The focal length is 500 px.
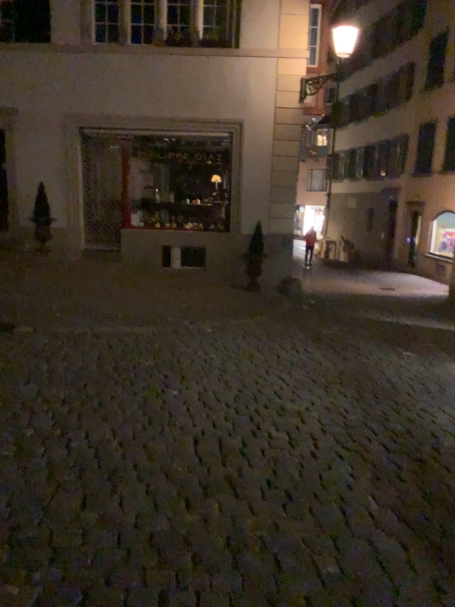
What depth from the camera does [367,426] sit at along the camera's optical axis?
144 inches

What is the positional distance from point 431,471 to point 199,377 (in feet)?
6.77

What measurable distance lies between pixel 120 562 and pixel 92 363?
269 cm

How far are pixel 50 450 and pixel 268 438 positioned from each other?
1351mm

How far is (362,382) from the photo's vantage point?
469cm

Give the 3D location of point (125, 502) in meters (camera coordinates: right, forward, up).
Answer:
(-0.48, 2.39, -0.98)

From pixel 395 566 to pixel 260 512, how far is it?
64 centimetres

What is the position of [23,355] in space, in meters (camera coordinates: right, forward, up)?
(-1.82, 4.51, -0.53)

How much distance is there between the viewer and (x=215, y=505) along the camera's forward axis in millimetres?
2457

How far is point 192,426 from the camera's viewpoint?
3.38 meters

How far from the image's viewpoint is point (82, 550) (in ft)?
6.65

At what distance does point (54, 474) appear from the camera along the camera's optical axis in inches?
102

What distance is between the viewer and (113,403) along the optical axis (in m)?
3.63

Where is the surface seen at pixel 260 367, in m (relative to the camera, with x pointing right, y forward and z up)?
(0.33, 4.87, -0.68)

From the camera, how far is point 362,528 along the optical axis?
2389mm

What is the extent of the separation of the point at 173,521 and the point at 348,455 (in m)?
1.34

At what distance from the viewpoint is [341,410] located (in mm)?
3932
